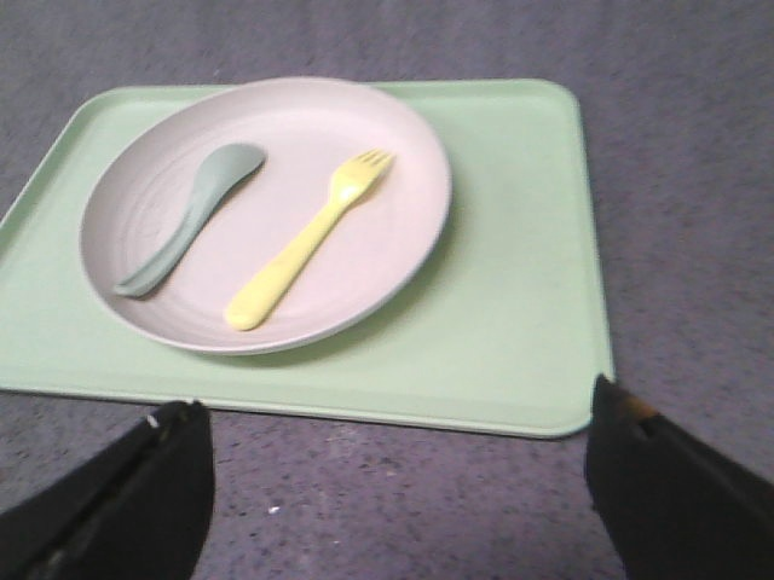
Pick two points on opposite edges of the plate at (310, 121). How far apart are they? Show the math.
Physical size ≈ 21.6 cm
Edge pixels: (89, 280), (444, 154)
Size in pixels = √((444 − 89)² + (280 − 154)²) = 377 px
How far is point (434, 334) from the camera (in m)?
0.318
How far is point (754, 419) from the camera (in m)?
0.273
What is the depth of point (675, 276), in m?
0.325
